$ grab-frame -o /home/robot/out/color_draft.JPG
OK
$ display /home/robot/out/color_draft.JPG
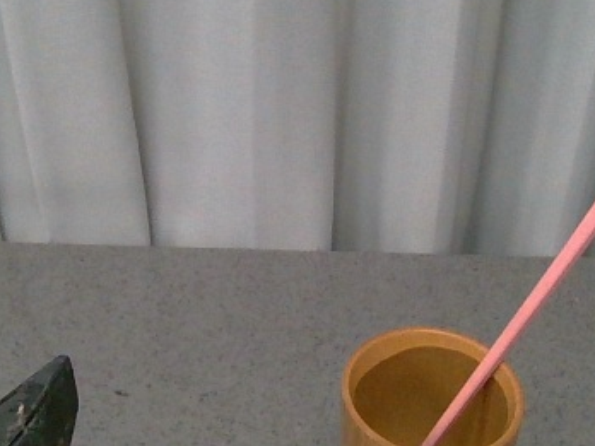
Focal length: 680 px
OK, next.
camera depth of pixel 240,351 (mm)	518
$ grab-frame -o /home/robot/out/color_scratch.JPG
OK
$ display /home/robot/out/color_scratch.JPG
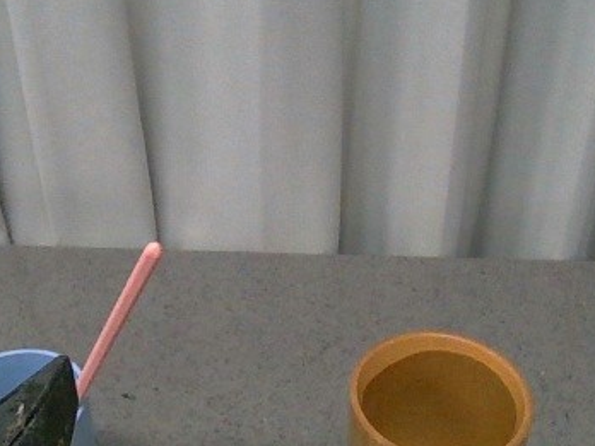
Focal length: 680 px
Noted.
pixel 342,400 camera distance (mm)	480
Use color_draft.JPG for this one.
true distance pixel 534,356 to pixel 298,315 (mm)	185
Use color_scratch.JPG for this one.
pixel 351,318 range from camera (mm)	558
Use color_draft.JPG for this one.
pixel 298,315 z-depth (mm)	555
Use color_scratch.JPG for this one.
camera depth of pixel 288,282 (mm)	598
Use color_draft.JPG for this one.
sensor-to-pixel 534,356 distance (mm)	518
